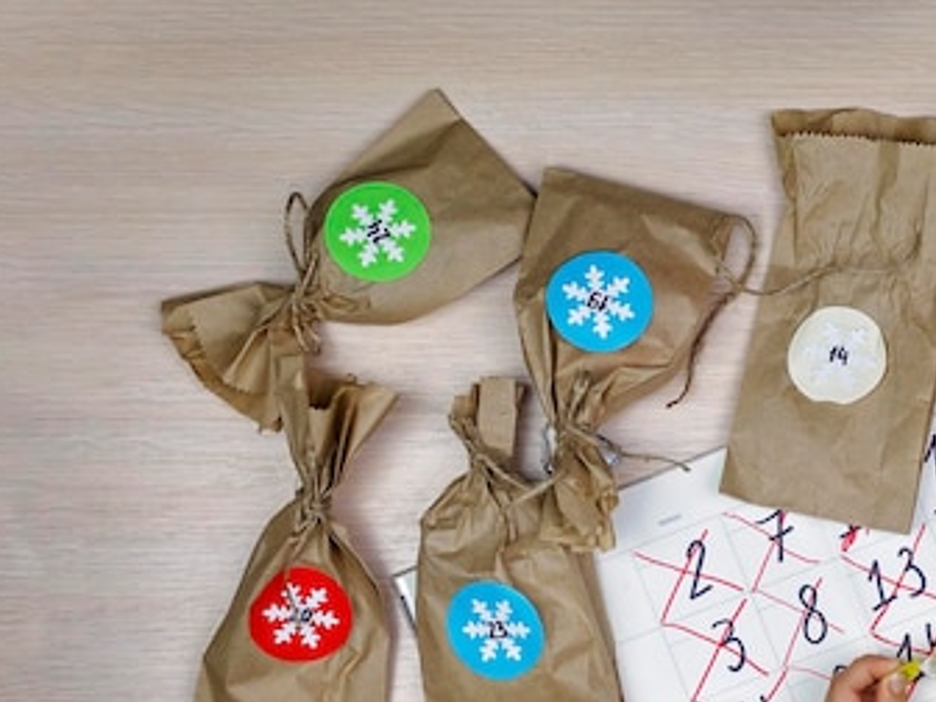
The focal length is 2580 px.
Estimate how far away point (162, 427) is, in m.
1.12
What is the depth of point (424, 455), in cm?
112.4
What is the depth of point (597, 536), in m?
1.09
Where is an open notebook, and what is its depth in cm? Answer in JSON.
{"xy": [903, 600], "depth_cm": 112.6}
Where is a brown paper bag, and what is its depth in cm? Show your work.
Position in the image: (851, 316)
Opposite edges: (817, 511), (884, 115)
Apparent size = sqrt((884 - 817)**2 + (511 - 115)**2) = 402 px
Real size ~ 17.3 cm
Depth = focal length * real size / apparent size = 2580 * 17.3 / 402 = 111.0 cm
